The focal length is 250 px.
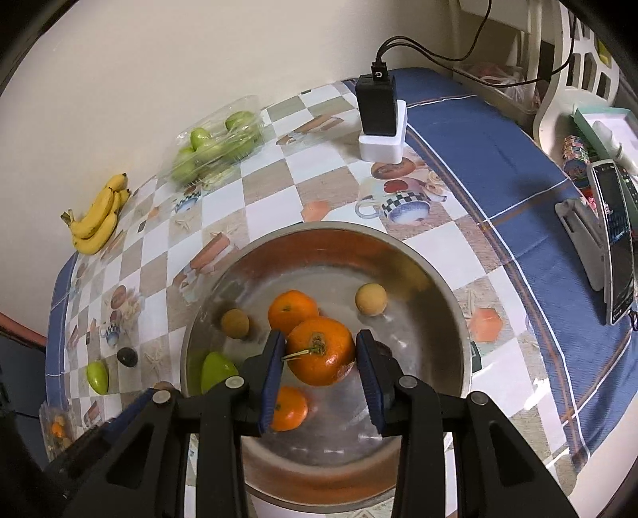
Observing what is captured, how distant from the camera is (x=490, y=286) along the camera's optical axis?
0.174 meters

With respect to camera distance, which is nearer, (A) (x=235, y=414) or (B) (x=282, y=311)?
(A) (x=235, y=414)

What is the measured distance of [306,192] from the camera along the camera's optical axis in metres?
0.268

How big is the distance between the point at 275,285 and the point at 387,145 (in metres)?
0.192

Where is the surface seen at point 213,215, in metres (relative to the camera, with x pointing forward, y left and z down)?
(0.297, 0.139, -0.078)

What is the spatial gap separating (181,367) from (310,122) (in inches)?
14.64

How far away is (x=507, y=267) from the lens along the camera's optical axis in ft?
0.573

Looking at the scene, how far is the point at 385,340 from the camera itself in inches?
7.25

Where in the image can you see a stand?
[585, 242]

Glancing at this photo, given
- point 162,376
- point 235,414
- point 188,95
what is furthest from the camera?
point 188,95

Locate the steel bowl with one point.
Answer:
[435, 279]

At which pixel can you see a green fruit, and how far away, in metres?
[215, 371], 0.181 metres

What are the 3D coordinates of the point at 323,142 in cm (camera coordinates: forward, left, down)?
(29.9, -0.8, -17.9)

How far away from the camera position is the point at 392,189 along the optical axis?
23.9 cm

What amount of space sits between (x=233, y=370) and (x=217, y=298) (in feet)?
0.228

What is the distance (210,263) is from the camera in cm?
26.5

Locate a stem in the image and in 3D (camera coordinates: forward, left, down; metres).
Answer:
(320, 349), at (0.115, -0.001, 0.037)

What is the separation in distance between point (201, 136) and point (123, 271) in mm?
272

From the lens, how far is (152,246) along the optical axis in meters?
0.317

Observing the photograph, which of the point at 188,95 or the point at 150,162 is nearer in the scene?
the point at 188,95

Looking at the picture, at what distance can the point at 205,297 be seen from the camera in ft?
0.688
